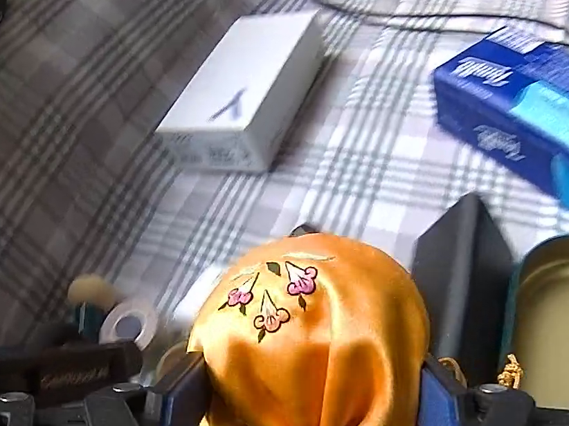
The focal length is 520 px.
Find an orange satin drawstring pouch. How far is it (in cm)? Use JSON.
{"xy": [311, 334], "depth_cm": 11.8}
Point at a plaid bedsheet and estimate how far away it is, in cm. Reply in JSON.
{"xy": [34, 178], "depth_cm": 36.7}
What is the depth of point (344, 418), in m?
0.114
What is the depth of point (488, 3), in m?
0.499
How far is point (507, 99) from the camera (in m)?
0.324
